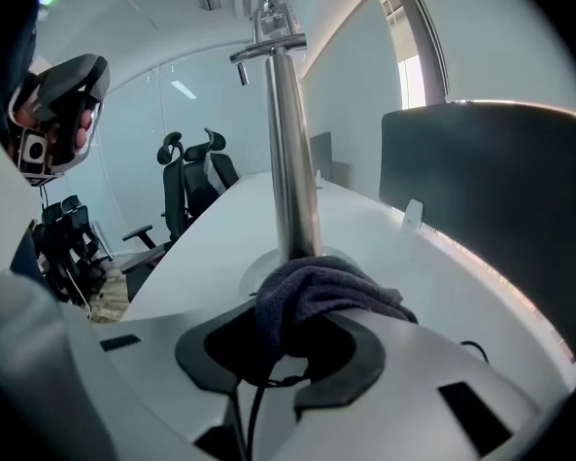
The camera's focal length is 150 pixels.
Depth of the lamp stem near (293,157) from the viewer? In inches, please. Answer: 3.7 inches.
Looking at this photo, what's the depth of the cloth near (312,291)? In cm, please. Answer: 8.7 centimeters.
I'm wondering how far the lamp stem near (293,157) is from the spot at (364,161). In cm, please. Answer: 76.1 centimeters.
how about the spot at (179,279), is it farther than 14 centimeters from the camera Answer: Yes.
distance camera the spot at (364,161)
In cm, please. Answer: 66.8 centimeters.
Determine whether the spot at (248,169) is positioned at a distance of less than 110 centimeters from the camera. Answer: No.
